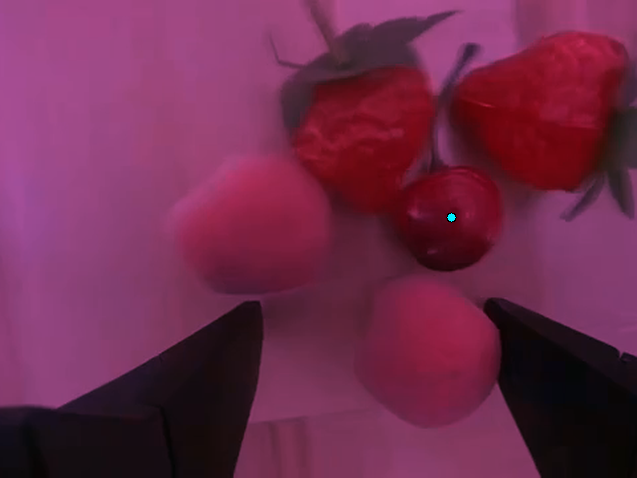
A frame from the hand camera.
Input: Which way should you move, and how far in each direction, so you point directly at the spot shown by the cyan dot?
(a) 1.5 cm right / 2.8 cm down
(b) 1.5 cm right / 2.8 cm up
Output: b
